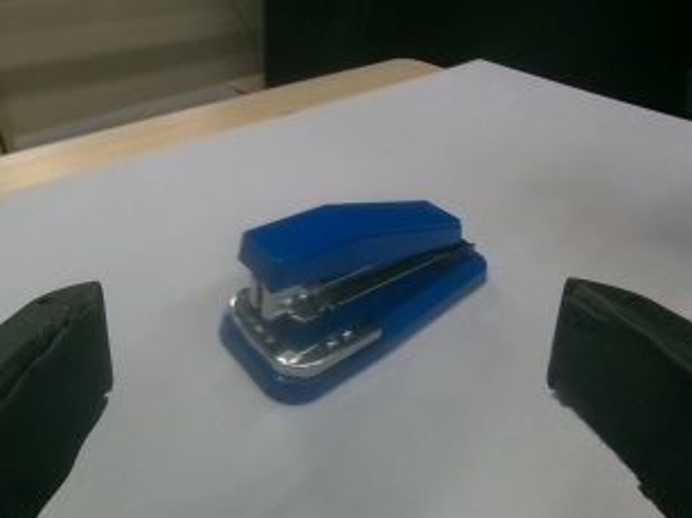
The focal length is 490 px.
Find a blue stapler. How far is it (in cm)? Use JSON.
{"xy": [361, 266], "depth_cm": 19.4}
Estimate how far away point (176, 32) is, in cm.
145.8
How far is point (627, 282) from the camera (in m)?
0.254
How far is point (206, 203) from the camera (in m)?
0.297
